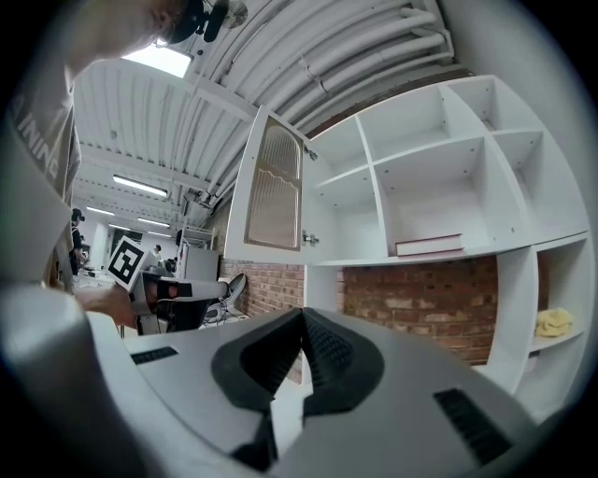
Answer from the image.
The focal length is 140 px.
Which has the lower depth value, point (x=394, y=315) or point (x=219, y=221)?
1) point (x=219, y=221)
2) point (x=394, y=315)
2
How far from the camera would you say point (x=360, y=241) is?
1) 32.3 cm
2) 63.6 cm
2
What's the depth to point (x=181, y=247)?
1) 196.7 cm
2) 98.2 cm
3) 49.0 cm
1
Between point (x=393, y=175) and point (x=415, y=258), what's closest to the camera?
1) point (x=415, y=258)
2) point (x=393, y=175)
1
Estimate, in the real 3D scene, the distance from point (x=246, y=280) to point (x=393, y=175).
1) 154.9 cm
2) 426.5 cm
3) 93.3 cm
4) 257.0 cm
1
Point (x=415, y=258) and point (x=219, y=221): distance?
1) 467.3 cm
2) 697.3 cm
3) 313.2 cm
3
